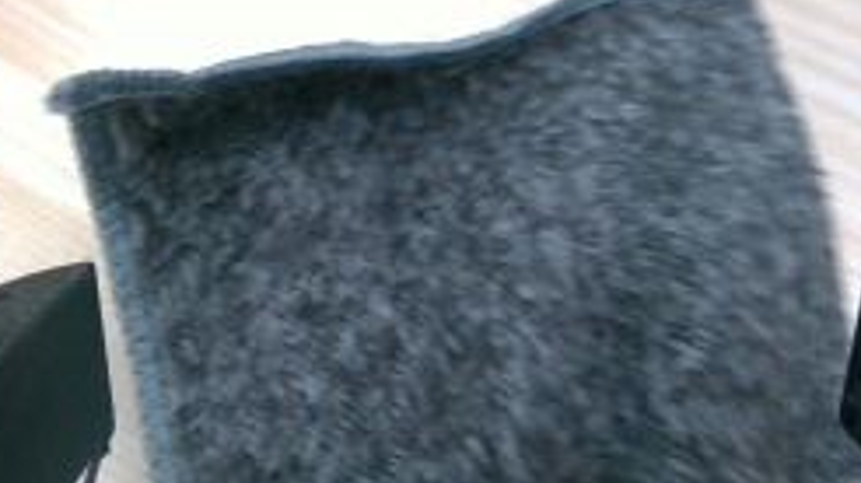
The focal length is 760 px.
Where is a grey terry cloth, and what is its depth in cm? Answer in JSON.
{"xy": [467, 250], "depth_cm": 13.4}
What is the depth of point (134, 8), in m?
0.18
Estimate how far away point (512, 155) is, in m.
0.14
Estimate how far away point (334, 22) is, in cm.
18.1
